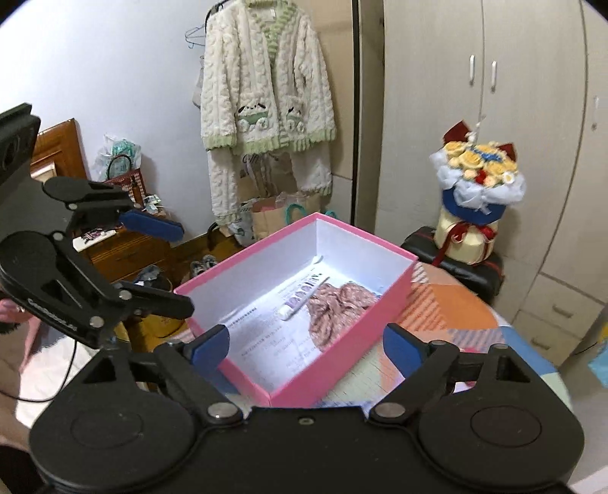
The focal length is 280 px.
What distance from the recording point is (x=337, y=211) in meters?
1.451

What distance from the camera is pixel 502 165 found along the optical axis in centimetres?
56.2

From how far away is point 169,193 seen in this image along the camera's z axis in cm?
147.1

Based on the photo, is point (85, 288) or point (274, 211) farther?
point (274, 211)

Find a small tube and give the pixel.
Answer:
(301, 296)

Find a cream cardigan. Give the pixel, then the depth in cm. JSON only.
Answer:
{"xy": [265, 95], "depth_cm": 90.4}

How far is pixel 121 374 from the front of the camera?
67 mm

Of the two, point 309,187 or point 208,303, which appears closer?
point 208,303

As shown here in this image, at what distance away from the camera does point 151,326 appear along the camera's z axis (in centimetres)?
121.7

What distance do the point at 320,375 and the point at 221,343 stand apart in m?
0.204

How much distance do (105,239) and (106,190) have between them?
1.068m

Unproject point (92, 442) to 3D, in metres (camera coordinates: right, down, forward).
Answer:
(-0.042, 0.035, 0.036)

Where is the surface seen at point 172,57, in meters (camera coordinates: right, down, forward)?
(-0.686, -1.074, 1.058)

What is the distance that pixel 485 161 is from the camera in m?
0.577

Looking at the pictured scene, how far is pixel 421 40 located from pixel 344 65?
0.412 metres

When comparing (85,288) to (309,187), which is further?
(309,187)

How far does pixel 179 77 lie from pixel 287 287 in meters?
1.365

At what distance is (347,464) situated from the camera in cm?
4.1

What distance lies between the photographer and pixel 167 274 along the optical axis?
1298 millimetres

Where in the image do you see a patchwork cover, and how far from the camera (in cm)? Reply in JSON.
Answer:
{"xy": [448, 311], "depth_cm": 46.1}
